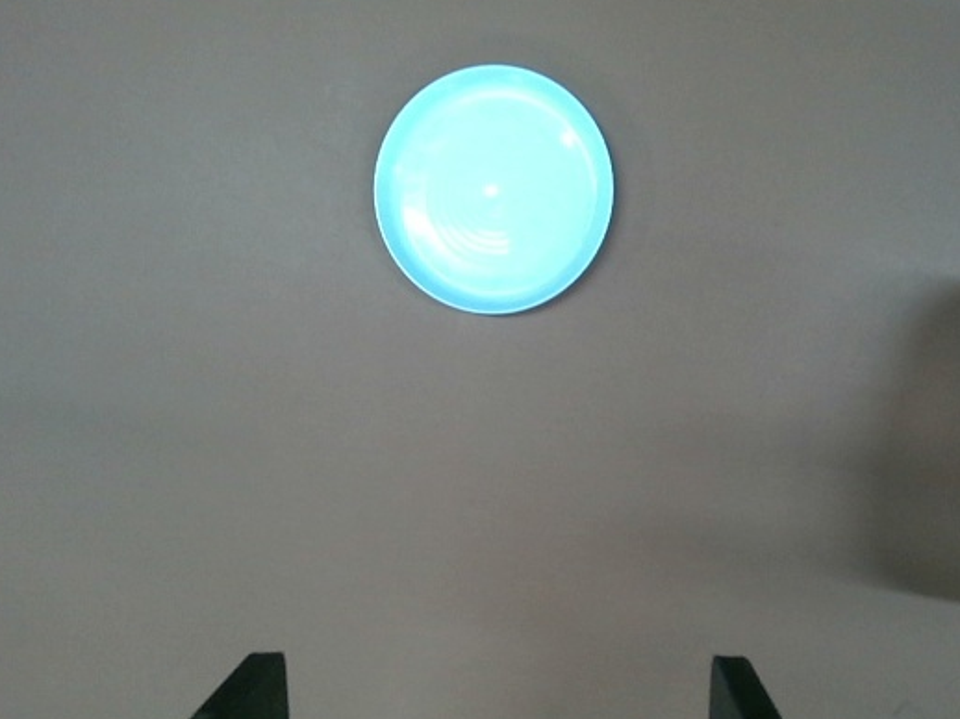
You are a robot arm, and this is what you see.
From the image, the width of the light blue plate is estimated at eighteen centimetres.
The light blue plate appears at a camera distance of fifty-six centimetres.
